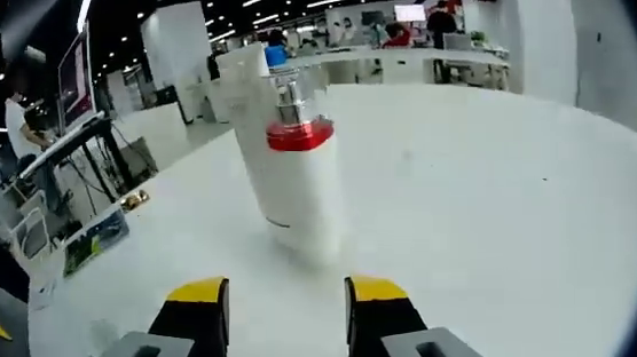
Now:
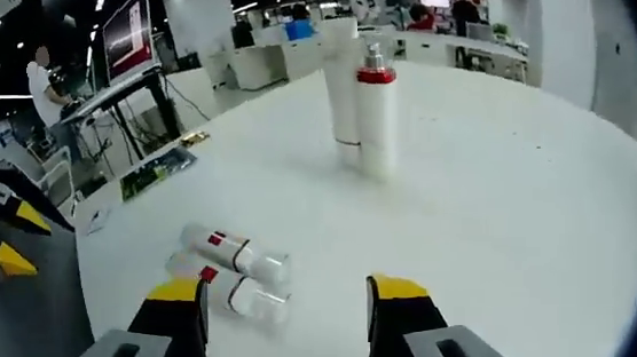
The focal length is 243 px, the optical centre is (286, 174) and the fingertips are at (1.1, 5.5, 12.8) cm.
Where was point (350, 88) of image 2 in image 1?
[263, 154]
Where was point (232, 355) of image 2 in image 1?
out of view
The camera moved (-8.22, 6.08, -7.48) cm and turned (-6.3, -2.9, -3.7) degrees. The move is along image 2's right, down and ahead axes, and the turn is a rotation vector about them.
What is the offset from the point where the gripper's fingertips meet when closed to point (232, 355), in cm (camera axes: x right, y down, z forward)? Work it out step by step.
Same point in image 1: out of view, so can't triangulate
Depth: about 14.3 cm
Right of the camera: about -4.1 cm
Down from the camera: about 13.8 cm
Offset = (right, down, depth) - fingertips = (-4.1, 13.8, 14.3) - (1.1, 5.5, 12.8) = (-5.2, 8.3, 1.5) cm
Between the fingers? no
